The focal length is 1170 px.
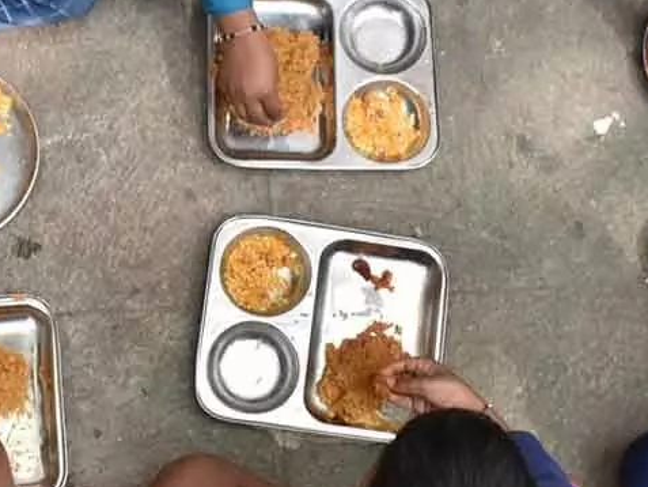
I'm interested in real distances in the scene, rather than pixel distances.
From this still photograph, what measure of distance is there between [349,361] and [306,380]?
11 cm

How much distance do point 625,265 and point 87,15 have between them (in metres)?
1.43

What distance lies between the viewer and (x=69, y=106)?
8.84ft

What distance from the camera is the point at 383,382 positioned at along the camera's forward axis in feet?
8.36

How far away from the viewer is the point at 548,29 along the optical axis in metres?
2.97

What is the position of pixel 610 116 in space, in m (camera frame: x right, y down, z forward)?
(0.71, -0.32, 2.96)

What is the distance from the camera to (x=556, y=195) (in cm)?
290

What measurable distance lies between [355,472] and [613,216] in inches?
35.1

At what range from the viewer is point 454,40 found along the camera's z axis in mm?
2916

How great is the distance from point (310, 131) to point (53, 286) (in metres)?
0.70

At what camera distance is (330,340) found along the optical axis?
268 centimetres

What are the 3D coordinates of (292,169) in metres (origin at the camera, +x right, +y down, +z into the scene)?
(-0.07, -0.17, 2.74)

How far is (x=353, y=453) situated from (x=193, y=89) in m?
0.93

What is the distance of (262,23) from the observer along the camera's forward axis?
278 centimetres

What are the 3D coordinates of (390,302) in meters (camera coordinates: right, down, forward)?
(0.15, 0.14, 2.73)

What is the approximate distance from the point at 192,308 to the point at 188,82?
0.54m

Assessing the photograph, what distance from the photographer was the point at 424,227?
281 centimetres

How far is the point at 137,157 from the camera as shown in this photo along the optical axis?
2.70 meters
